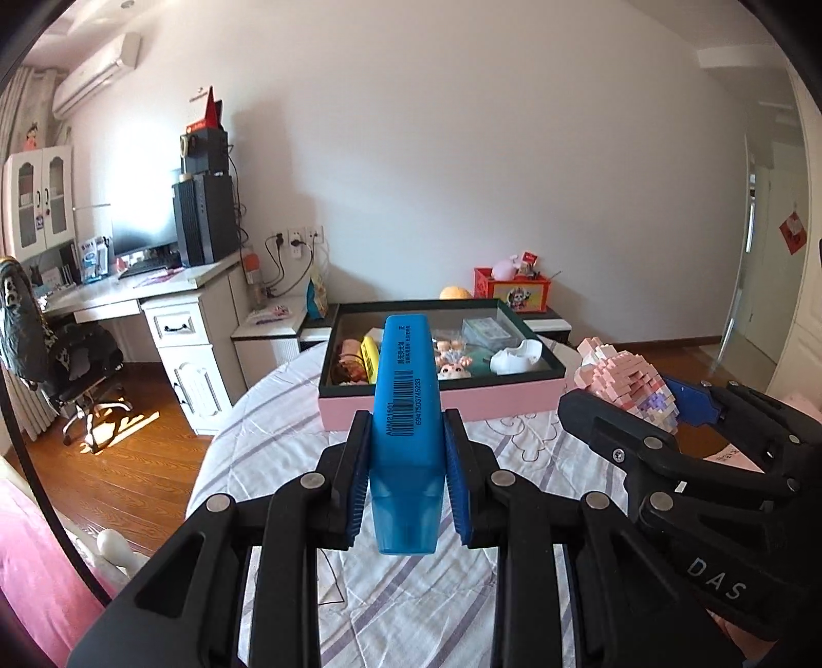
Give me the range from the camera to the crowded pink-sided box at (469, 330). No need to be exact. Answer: 49 cm
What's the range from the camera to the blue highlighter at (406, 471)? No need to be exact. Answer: 9 cm
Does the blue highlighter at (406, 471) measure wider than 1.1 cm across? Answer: yep
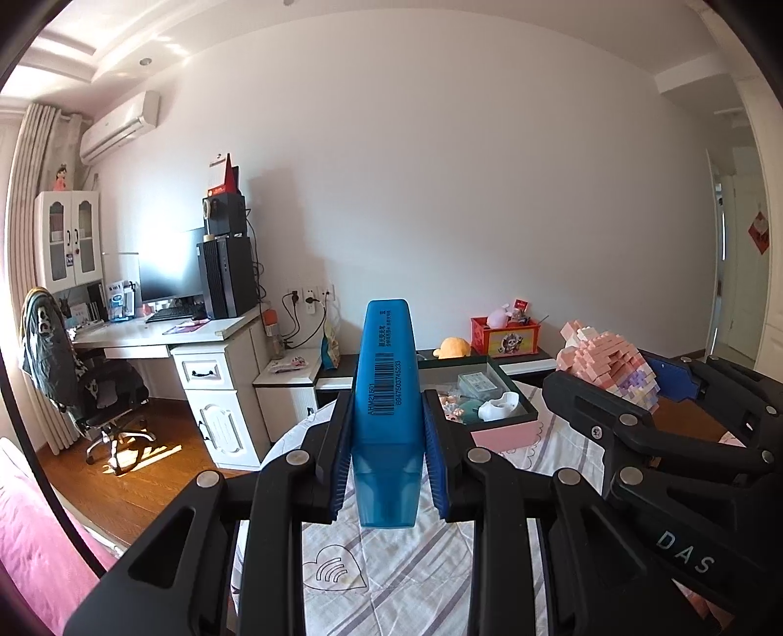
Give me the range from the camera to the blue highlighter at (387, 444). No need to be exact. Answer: 9 cm
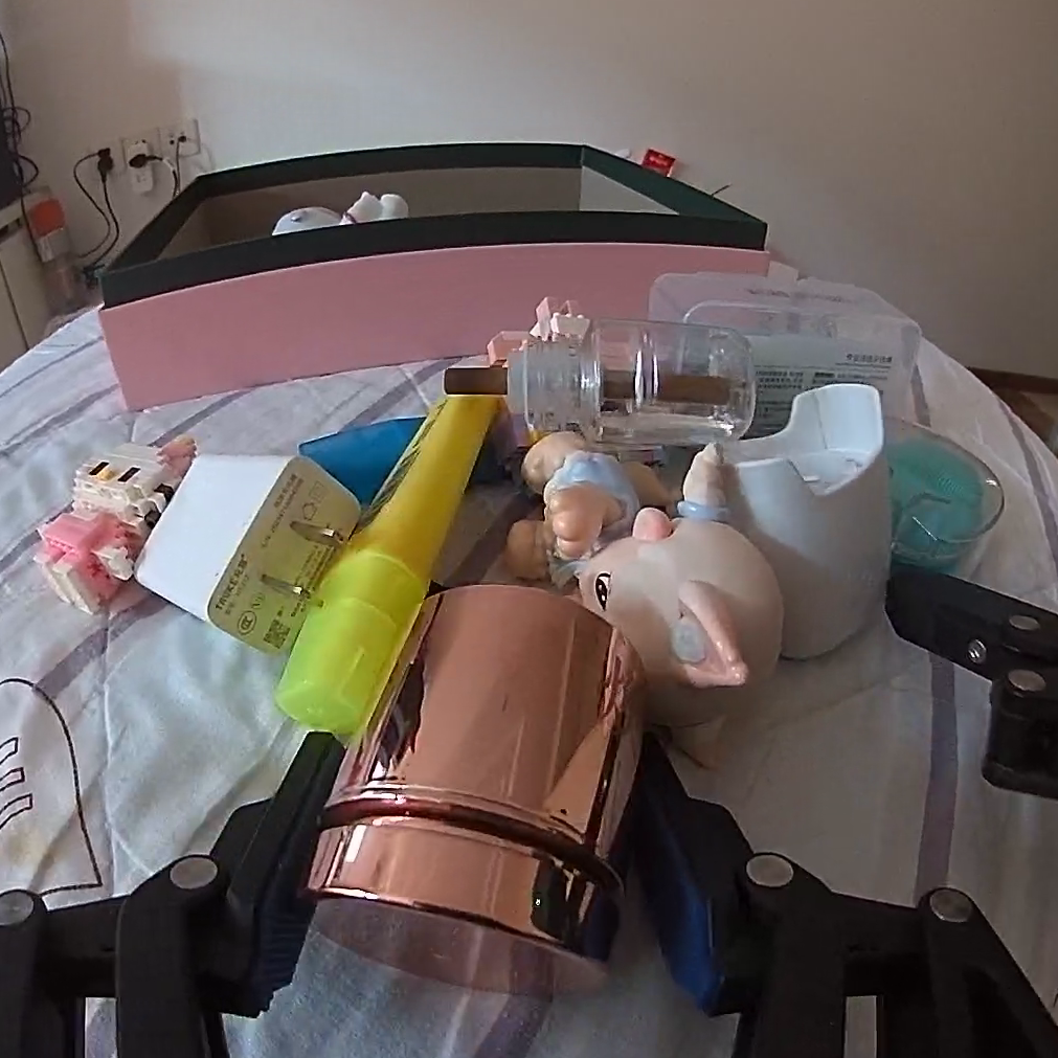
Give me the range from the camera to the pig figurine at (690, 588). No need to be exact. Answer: 10 cm
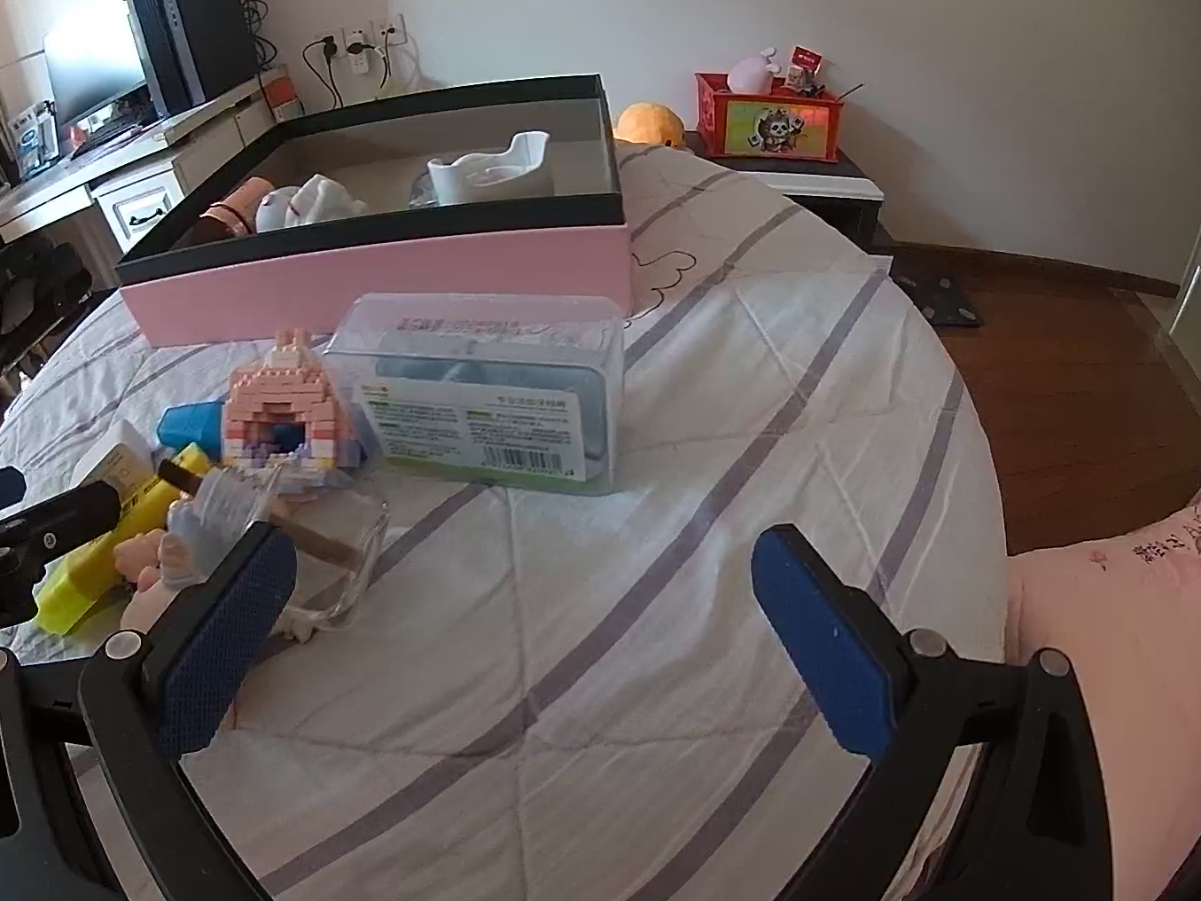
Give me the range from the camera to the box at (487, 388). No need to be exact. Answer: 15 cm
